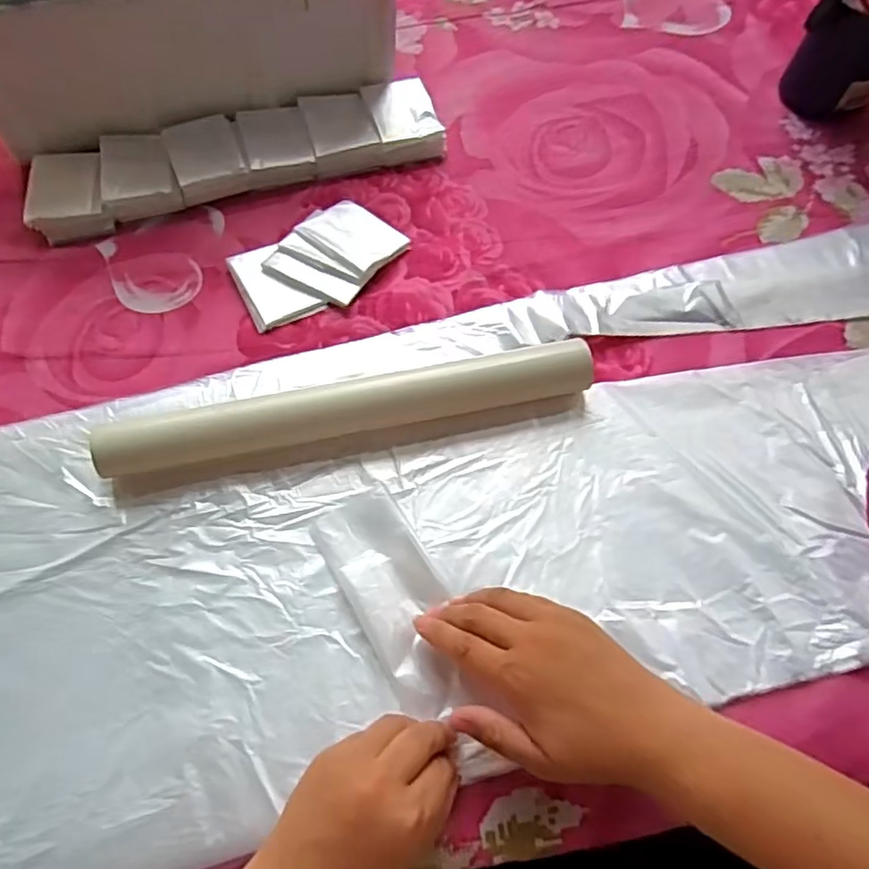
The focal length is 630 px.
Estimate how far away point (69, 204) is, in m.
0.577
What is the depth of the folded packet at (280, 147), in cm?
60.9
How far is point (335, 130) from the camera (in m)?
0.608
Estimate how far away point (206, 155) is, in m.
0.593
